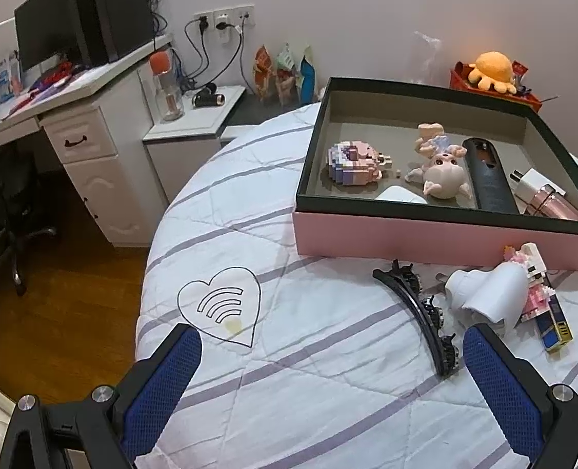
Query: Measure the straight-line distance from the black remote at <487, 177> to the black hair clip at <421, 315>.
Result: 177mm
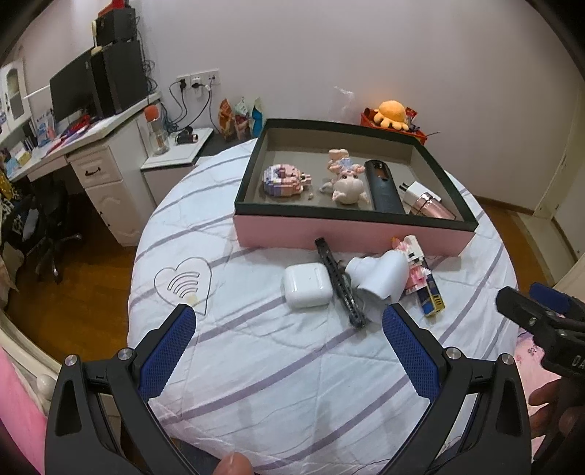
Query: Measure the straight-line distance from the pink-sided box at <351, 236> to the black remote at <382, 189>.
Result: 118mm
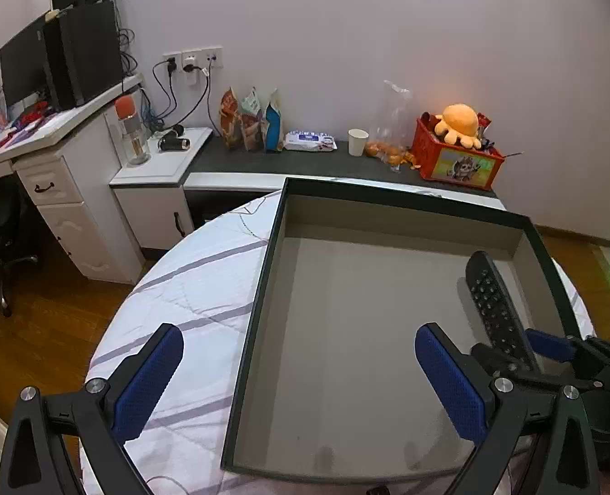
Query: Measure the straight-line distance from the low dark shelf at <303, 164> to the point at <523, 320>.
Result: 847mm
